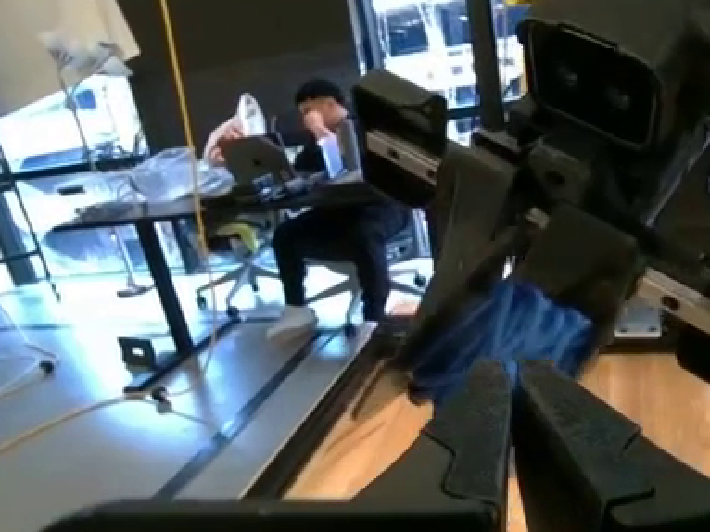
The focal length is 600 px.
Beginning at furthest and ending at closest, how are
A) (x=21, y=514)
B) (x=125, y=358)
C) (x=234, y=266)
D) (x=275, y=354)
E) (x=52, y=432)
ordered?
(x=234, y=266)
(x=125, y=358)
(x=275, y=354)
(x=52, y=432)
(x=21, y=514)

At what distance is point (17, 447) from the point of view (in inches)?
103.87

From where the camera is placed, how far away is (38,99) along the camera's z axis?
4.30m

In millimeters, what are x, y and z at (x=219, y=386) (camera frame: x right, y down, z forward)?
(-599, 547, 2810)

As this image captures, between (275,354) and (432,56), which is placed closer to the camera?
(275,354)

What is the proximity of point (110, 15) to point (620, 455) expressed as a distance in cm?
447.2

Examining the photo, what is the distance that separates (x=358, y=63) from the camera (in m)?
3.48

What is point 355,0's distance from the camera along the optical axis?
3.43 m

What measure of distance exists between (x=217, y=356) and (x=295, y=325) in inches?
16.27

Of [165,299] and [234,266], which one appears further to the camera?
[234,266]

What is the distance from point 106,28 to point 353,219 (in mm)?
2283

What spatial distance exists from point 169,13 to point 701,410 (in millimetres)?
3867

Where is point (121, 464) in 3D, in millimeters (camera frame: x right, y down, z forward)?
(-851, 735, 2330)

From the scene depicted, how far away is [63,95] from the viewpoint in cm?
423.4

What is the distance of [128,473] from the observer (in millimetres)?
2259

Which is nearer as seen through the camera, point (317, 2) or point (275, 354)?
point (275, 354)

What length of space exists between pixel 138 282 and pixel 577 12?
4335mm

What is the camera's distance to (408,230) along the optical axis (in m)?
3.09

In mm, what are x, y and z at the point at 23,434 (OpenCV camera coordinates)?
(-1394, 721, 2739)

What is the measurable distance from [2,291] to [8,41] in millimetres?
1782

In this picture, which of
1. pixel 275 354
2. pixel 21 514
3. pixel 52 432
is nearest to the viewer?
pixel 21 514

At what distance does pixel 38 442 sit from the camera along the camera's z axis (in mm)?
2655

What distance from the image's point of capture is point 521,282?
0.628 feet
